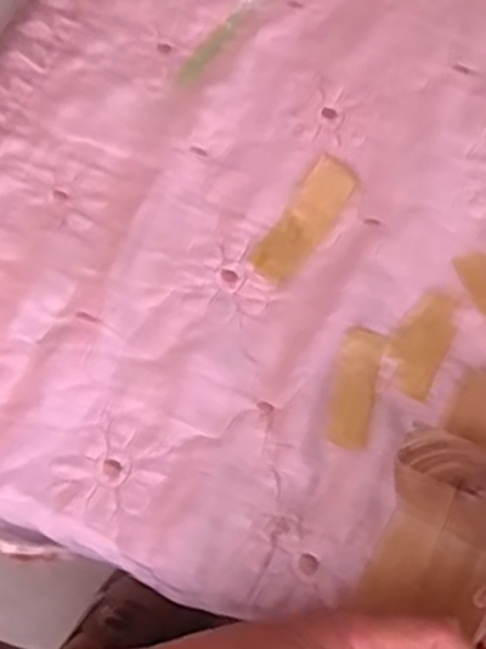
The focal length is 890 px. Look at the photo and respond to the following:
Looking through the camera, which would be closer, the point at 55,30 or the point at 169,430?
the point at 169,430

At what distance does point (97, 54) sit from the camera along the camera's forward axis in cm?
68.6

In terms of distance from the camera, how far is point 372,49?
65.5 centimetres

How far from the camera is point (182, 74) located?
662 mm

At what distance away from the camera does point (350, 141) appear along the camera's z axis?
615 mm

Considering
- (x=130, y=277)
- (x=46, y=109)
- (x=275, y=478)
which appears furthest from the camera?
(x=46, y=109)

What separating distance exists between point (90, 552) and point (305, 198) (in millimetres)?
258

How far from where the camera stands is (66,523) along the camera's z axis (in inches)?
20.19

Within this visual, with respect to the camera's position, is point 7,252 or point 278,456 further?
point 7,252

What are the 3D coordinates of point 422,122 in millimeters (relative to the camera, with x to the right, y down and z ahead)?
(122, -135, 616)

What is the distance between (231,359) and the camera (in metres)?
0.55

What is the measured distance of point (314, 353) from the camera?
0.54 metres

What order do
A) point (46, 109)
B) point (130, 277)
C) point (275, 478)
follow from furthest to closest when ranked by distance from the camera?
point (46, 109) > point (130, 277) > point (275, 478)

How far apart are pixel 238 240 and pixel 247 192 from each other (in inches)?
1.51

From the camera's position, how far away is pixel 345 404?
0.52m

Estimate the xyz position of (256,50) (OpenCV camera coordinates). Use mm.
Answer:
(12, -189, 662)

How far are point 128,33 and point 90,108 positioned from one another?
0.07 meters

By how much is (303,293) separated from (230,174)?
0.11 meters

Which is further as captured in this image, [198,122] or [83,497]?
[198,122]

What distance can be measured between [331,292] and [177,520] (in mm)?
168

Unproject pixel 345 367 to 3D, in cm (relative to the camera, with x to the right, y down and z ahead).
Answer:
(6.1, 2.6, 53.0)

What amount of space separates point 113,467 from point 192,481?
49mm

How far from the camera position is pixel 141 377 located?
0.55 meters
